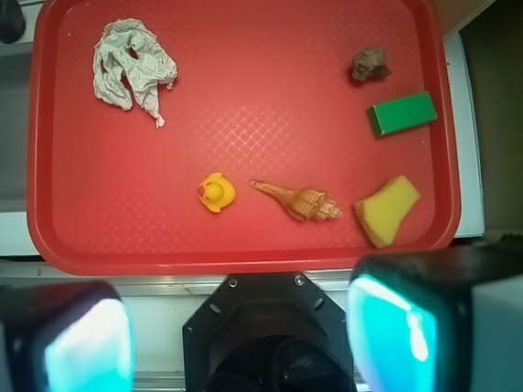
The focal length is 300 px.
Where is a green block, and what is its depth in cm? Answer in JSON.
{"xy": [401, 114], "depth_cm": 28.4}
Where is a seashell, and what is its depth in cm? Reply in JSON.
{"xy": [301, 199], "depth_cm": 27.1}
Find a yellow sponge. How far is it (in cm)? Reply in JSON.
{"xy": [388, 210], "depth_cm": 27.4}
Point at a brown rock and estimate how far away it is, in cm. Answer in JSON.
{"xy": [369, 64], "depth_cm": 27.1}
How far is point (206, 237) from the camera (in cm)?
28.4
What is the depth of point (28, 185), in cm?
27.0
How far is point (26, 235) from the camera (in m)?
0.29
